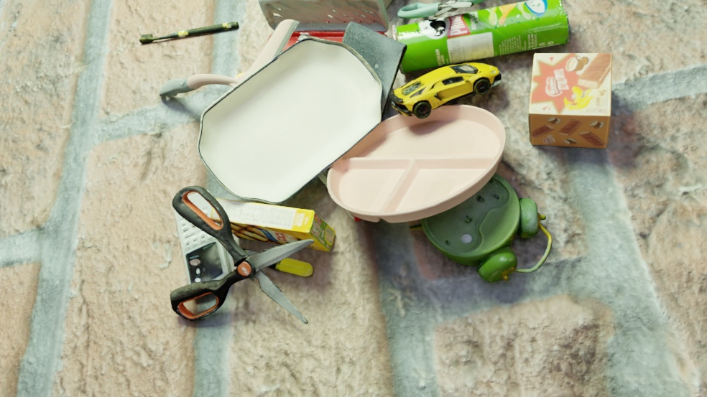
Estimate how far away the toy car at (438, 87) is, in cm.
89.4
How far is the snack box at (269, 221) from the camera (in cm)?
84.8
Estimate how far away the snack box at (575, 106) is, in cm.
82.8
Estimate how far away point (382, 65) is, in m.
0.92
